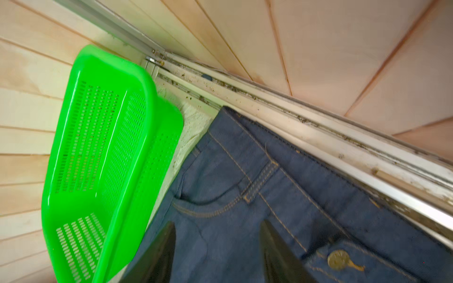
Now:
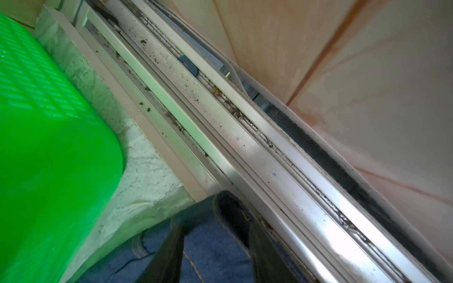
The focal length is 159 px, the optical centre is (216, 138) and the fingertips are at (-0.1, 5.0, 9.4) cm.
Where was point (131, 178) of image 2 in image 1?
[187, 128]
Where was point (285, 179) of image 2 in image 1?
[266, 110]
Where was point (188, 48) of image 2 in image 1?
[205, 69]
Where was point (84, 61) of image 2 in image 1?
[160, 87]
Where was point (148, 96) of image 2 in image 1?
[189, 94]
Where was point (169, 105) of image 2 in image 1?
[200, 92]
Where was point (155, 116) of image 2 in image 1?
[194, 100]
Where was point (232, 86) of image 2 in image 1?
[229, 77]
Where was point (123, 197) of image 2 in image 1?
[184, 140]
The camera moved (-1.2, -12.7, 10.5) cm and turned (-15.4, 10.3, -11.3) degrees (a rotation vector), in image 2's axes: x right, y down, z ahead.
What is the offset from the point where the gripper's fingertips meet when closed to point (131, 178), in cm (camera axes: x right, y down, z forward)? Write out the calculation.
Same point in image 1: (187, 128)
Lens distortion: small
Without the rotation = (187, 128) rotated by (15.4, -10.3, 11.3) degrees = (161, 72)
Shift in y = 72 − 178 = -106 px
Pixels from centre = 72 − 138 = -66 px
Depth = (focal length × move down − pixels from centre × move ahead) ÷ shift = (159 × (-12.7) − (-66) × 10.5) ÷ (-106) = (-2019.3 − (-693)) ÷ (-106) = -1326.3 ÷ (-106) = 12.5 cm
Right of the camera ≈ -6.7 cm
Down from the camera ≈ 2.9 cm
From the fingertips = (right, down, depth) − fingertips = (-6.7, 2.9, 12.5) − (-0.1, 5.0, 9.4) = (-6.6, -2.1, 3.1) cm
Would the fingertips close on that exact spot? no
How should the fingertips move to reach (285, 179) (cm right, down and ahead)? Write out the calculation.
Same point in image 1: (266, 110)
Lens distortion: small
Without the rotation = (266, 110) rotated by (15.4, -10.3, 11.3) degrees = (248, 73)
Shift in y = 73 − 179 = -106 px
Pixels from centre = 73 − 138 = -65 px
Depth = (focal length × move down − pixels from centre × move ahead) ÷ shift = (159 × (-12.7) − (-65) × 10.5) ÷ (-106) = (-2019.3 − (-682.5)) ÷ (-106) = -1336.8 ÷ (-106) = 12.6 cm
Right of the camera ≈ 5.5 cm
Down from the camera ≈ 3.0 cm
From the fingertips = (right, down, depth) − fingertips = (5.5, 3.0, 12.6) − (-0.1, 5.0, 9.4) = (5.6, -2.0, 3.2) cm
Would the fingertips close on that exact spot? no
